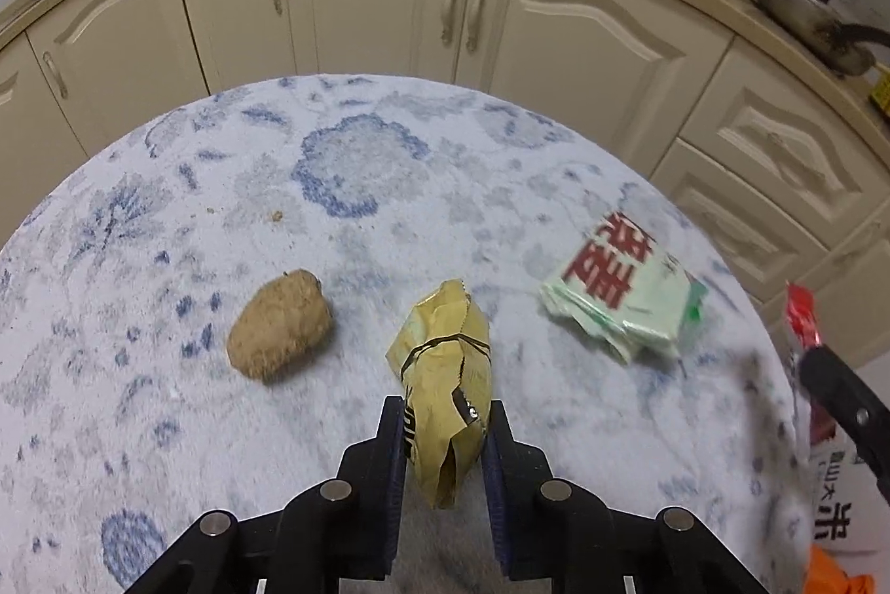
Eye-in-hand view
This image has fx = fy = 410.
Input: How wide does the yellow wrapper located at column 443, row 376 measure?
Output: 2.6cm
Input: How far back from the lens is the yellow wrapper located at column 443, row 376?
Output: 11.4cm
